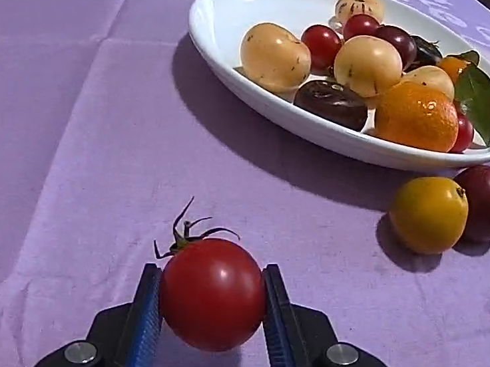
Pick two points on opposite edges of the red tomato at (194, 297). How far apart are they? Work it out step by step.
True size ≈ 2.9 cm
Edge pixels: (170, 327), (240, 245)
Size in the image = √((240 - 170)² + (327 - 245)²) = 108 px
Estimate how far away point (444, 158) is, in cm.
17.8
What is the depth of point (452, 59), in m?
0.25
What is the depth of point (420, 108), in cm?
18.9
